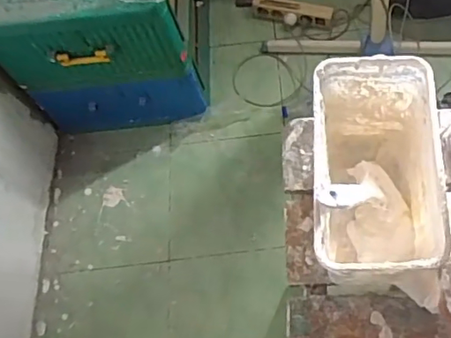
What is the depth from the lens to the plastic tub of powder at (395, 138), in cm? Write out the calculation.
Edge pixels: (377, 55), (382, 277)
True size across the view: about 21.7 cm
Apparent size = sqrt((382 - 377)^2 + (277 - 55)^2) = 222 px
Focal length: about 550 px
Depth = focal length * true size / apparent size = 550 * 21.7 / 222 = 53.8 cm
